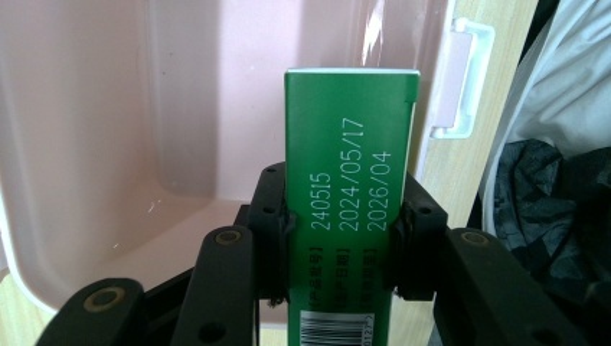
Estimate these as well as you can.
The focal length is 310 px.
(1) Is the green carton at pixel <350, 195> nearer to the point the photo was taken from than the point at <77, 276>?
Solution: yep
